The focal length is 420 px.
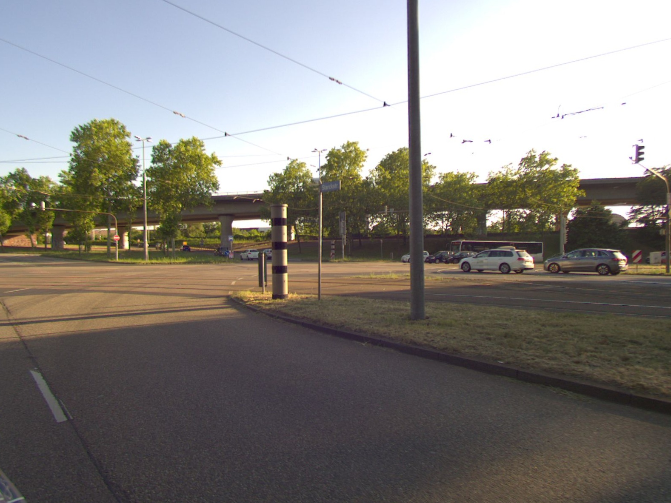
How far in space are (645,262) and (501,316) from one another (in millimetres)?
22525

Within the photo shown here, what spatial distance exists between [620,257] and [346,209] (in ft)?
141

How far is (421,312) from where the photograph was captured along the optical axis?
734 centimetres

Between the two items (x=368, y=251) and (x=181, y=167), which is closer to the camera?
(x=181, y=167)

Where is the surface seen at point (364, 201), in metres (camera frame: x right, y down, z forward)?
(4.14, -7.09, 61.96)

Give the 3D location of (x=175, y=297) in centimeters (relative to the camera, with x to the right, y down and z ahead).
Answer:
(-465, 130, 1214)

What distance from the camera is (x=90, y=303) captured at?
1121 centimetres

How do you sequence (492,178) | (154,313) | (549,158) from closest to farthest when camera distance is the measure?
1. (154,313)
2. (549,158)
3. (492,178)

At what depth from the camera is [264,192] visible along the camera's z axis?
79.0 m

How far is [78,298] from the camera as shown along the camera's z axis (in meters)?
12.4

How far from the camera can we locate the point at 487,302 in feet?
32.2

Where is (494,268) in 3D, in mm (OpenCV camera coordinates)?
(9542, 963, 26023)

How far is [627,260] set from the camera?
24154mm

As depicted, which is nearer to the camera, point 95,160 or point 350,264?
point 350,264

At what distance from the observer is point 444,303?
901 cm

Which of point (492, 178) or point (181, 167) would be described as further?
point (492, 178)

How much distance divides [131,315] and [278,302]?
319cm

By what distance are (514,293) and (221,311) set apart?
761 cm

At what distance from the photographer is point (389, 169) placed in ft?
255

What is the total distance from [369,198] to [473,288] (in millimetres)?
50027

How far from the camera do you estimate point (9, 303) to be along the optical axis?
11324 mm

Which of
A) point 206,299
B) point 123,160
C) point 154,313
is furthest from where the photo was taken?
point 123,160

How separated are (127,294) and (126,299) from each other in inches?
60.4
